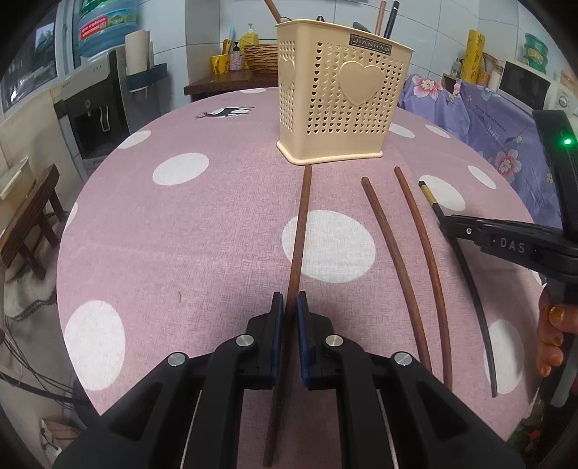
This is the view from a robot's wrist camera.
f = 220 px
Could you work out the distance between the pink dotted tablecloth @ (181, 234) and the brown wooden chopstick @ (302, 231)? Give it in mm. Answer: 96mm
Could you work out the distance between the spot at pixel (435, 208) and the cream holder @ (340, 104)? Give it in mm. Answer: 145mm
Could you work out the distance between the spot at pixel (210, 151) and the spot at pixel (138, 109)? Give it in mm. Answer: 702mm
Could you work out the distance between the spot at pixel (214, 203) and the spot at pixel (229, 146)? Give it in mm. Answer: 115mm
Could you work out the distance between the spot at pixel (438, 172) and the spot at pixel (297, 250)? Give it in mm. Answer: 255mm
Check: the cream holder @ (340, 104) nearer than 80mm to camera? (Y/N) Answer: N
